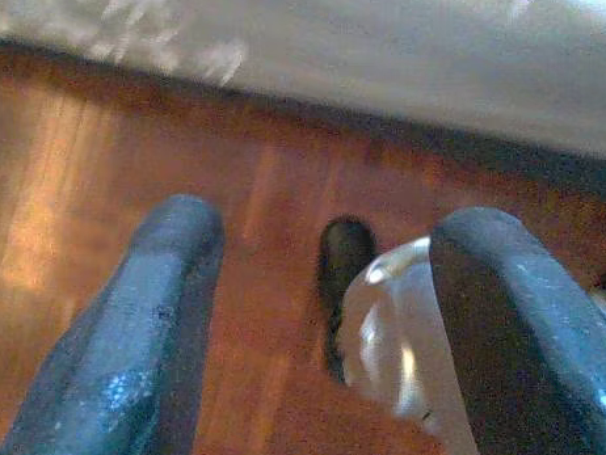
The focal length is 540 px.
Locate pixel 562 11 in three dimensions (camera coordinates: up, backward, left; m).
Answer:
(0.098, -0.235, -0.118)

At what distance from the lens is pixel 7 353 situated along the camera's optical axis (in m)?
0.714

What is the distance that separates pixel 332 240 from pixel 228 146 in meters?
0.182

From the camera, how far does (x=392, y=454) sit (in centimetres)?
72.3

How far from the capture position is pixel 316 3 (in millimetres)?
260

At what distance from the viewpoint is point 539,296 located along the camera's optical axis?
69mm

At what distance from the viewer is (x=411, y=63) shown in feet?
0.917

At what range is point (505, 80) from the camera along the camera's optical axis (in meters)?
0.272

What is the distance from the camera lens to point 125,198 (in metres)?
0.683

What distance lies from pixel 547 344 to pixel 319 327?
25.62 inches

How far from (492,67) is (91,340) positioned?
0.253 m

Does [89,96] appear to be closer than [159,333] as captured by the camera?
No

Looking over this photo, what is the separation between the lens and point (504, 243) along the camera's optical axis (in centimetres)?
8.2

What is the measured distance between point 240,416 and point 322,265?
9.31 inches

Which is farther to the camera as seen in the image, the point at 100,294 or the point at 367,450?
the point at 367,450

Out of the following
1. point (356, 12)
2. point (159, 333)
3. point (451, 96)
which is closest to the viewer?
point (159, 333)

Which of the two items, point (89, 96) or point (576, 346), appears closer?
point (576, 346)

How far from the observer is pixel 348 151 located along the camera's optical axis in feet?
2.216

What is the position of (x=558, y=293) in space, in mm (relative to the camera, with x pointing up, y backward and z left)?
(-9, -70, -34)

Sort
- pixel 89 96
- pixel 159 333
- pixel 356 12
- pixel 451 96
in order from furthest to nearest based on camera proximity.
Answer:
pixel 89 96 > pixel 451 96 > pixel 356 12 > pixel 159 333

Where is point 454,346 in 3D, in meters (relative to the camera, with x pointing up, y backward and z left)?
(-0.023, -0.101, -0.029)

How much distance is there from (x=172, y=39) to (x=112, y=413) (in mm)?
293

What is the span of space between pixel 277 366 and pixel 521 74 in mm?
544
